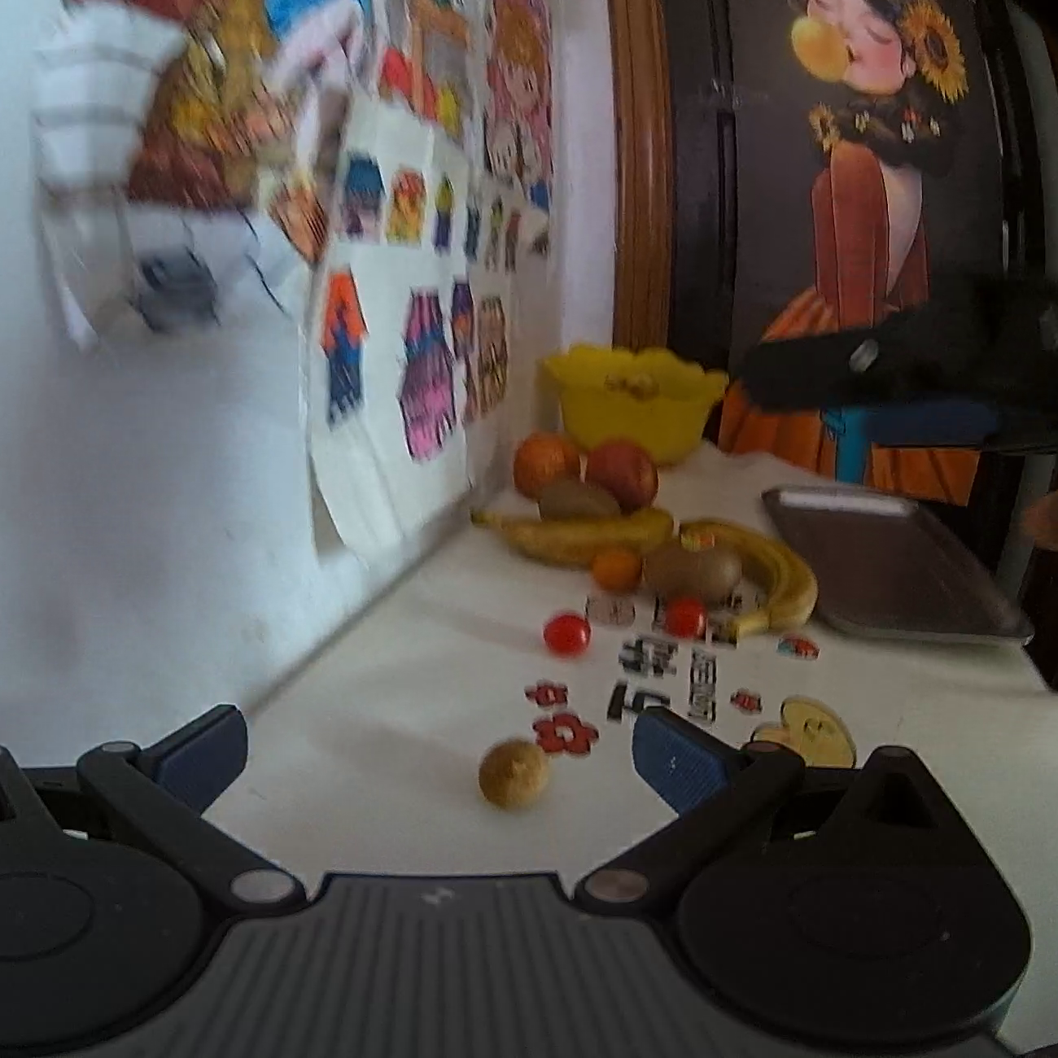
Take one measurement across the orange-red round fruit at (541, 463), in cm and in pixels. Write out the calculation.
Actual size ~ 6.5 cm
Endpoints: (513, 478), (574, 446)
Size in pixels = sqrt((574 - 513)**2 + (478 - 446)**2) = 69 px
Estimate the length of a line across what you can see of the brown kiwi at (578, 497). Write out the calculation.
Actual size ~ 6.1 cm
Endpoints: (538, 500), (612, 496)
Size in pixels = sqrt((612 - 538)**2 + (500 - 496)**2) = 74 px
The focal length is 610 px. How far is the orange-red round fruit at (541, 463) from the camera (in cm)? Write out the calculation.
Distance = focal length * actual size / size in pixels = 610 * 6.5 / 69 = 57.5 cm
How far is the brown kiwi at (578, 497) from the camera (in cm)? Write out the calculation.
Distance = focal length * actual size / size in pixels = 610 * 6.1 / 74 = 50.3 cm
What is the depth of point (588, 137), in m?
0.648
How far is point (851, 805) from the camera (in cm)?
6.6
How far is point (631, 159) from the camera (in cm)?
63.9
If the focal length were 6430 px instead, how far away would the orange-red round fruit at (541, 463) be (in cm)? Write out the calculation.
Distance = focal length * actual size / size in pixels = 6430 * 6.5 / 69 = 605.7 cm
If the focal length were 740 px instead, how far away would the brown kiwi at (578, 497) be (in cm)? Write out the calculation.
Distance = focal length * actual size / size in pixels = 740 * 6.1 / 74 = 61.0 cm
